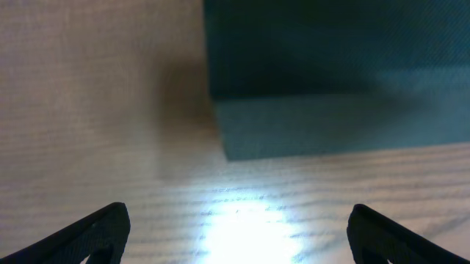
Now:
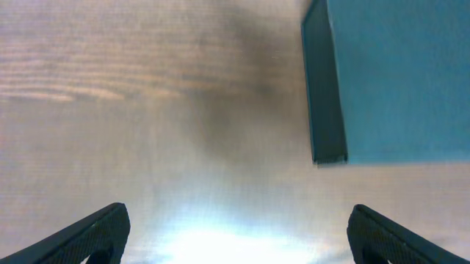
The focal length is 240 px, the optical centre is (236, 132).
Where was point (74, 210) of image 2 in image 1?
out of view
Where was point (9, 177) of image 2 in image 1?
out of view
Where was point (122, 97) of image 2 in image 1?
out of view
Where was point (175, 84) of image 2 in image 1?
out of view
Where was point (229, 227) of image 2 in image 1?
hidden
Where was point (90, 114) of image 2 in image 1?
out of view
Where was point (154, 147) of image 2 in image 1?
out of view
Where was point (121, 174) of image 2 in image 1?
out of view
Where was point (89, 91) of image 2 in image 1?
out of view
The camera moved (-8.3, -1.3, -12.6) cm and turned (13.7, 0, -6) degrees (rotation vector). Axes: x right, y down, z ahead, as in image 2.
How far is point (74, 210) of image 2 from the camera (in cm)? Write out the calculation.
Same point in image 1: out of view, so can't triangulate
Estimated depth ~ 26.4 cm
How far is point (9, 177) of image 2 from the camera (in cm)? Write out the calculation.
Same point in image 1: out of view, so can't triangulate
Estimated depth ~ 26.8 cm
